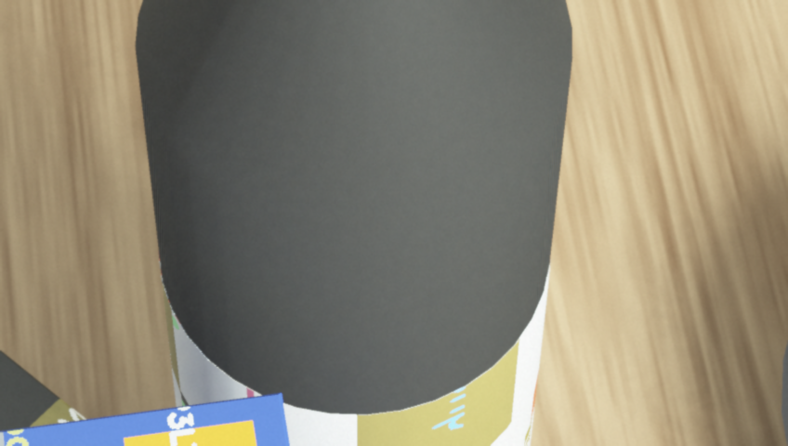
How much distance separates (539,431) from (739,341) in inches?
2.56

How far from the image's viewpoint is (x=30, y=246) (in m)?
0.80

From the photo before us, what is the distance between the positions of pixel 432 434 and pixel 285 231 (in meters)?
0.09

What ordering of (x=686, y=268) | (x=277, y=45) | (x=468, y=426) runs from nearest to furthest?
(x=277, y=45), (x=468, y=426), (x=686, y=268)

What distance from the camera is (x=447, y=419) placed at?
0.60 m

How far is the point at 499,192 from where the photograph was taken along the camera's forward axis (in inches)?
21.11

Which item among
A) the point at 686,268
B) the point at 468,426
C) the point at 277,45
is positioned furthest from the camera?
the point at 686,268

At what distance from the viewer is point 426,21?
508 millimetres

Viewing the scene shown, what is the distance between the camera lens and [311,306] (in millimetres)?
553

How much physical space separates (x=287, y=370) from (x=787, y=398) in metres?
0.18

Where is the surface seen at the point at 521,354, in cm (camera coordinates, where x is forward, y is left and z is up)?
(61.0, -2.9, -2.9)

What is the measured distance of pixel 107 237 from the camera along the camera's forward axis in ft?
2.62

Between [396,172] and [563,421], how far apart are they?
0.26 m

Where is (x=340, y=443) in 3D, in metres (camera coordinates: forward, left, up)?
(0.601, 0.012, -0.049)

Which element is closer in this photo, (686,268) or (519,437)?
(519,437)

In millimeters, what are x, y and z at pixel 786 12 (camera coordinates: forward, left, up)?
(845, -121, 65)

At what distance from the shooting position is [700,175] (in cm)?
81.1

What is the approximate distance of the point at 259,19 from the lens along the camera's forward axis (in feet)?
1.67

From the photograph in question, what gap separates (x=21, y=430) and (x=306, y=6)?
10.6 centimetres

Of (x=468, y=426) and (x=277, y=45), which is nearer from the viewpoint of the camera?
(x=277, y=45)

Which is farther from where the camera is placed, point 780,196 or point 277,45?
point 780,196

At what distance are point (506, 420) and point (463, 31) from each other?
0.462 ft

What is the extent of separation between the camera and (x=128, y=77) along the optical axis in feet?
2.72
